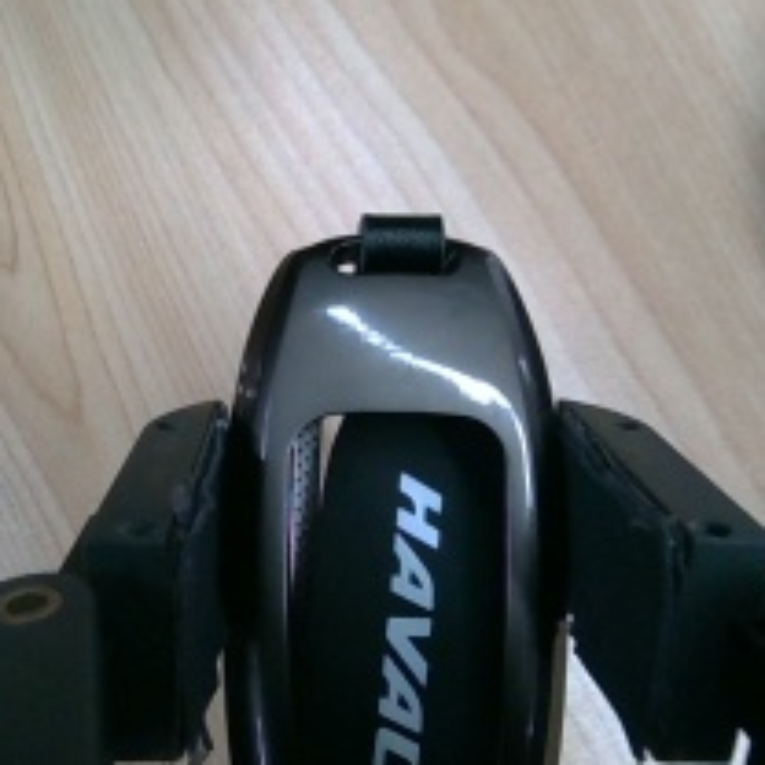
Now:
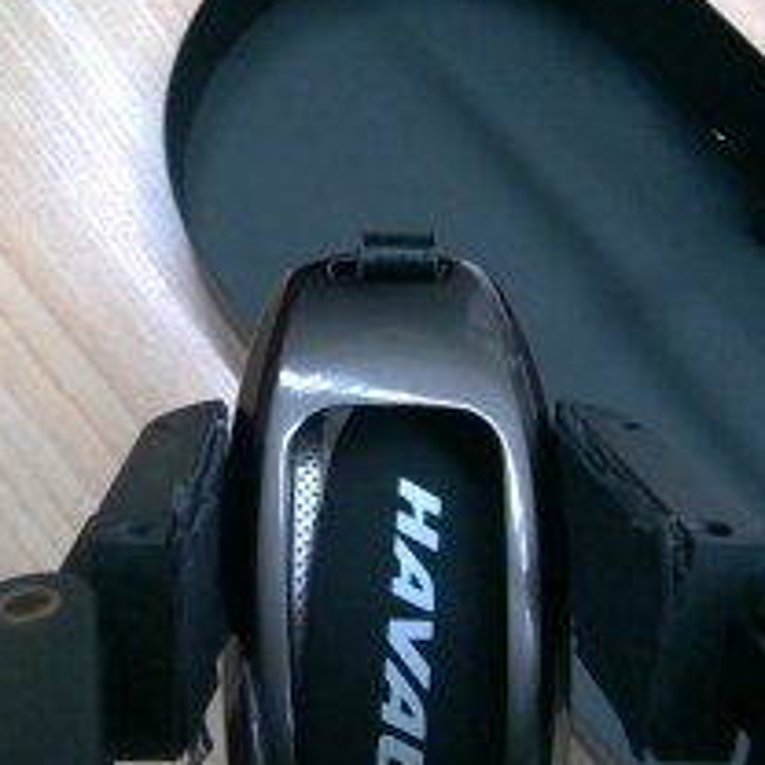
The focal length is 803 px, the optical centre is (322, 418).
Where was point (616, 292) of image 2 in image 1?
out of view
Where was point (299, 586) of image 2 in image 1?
moved
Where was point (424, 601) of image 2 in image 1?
moved
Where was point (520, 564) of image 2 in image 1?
moved
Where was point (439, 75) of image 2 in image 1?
out of view
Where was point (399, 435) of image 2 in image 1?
moved
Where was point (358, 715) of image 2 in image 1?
moved
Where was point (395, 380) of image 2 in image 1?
moved
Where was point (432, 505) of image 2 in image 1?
moved
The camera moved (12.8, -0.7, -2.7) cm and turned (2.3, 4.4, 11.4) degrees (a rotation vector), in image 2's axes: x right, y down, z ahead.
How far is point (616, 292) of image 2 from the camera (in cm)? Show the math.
Same point in image 1: out of view, so can't triangulate
Depth by eye: about 22.9 cm
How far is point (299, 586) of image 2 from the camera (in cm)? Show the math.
Same point in image 1: it moved, so can't triangulate
Depth by eye: about 8.6 cm
